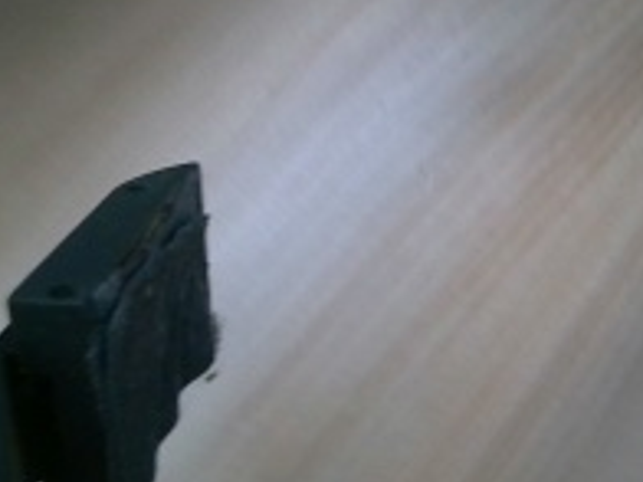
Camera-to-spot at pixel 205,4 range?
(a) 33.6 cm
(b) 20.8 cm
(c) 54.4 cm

(b)

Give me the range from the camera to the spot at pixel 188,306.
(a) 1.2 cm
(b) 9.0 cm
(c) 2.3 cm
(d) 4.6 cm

(b)

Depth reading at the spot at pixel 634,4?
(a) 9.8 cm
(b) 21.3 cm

(b)

